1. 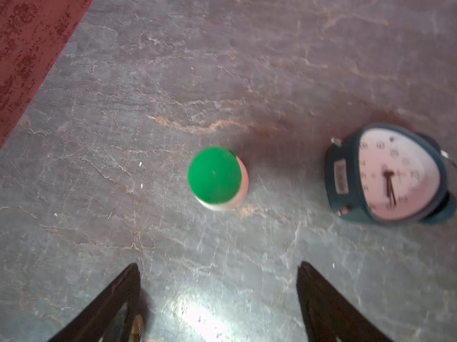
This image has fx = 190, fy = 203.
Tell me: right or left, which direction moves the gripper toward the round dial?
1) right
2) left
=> 1) right
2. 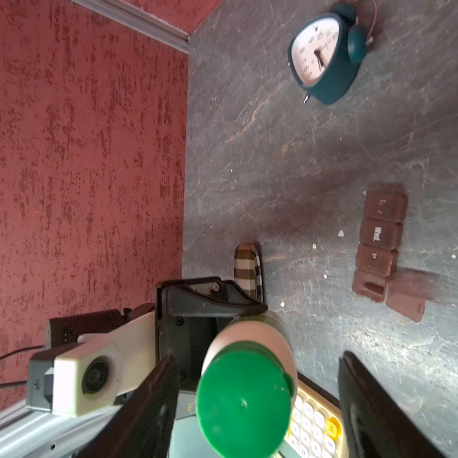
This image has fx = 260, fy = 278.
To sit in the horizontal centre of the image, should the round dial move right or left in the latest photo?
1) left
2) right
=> 1) left
